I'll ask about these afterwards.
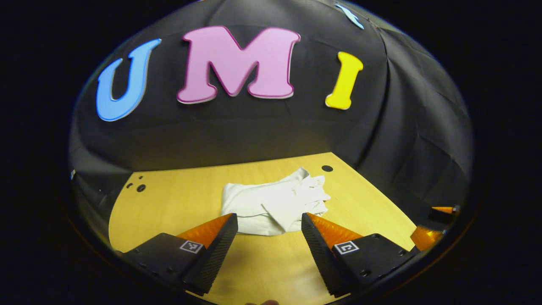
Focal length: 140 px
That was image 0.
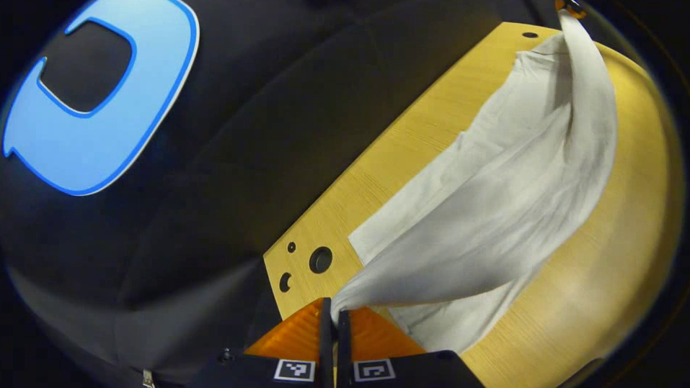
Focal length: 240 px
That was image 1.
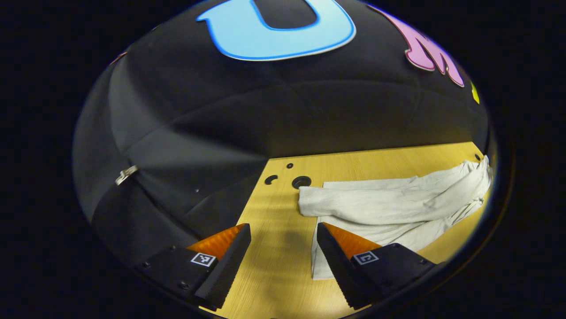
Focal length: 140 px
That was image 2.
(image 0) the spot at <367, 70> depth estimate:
380 millimetres
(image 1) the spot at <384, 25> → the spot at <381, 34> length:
21 millimetres
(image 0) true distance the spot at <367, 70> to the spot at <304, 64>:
360 millimetres
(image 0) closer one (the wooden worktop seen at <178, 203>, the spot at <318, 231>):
The spot at <318, 231>
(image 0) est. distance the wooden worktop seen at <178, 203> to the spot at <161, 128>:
289 millimetres
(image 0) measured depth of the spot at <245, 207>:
358 millimetres
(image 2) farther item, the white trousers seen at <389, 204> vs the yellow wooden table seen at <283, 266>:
The white trousers
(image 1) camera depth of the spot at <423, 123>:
425 millimetres
